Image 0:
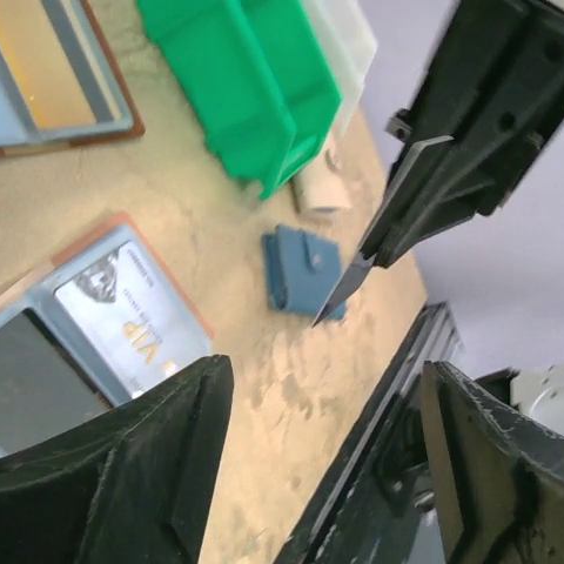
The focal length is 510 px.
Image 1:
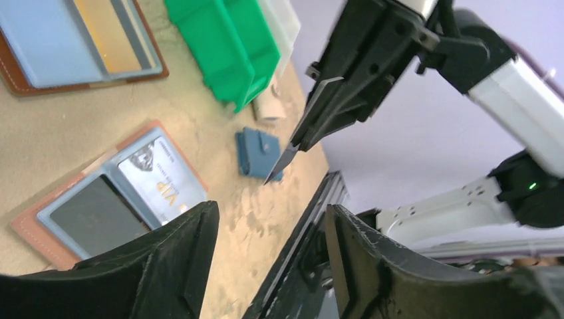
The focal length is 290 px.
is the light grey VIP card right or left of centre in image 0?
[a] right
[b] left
b

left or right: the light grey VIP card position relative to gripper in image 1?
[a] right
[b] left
b

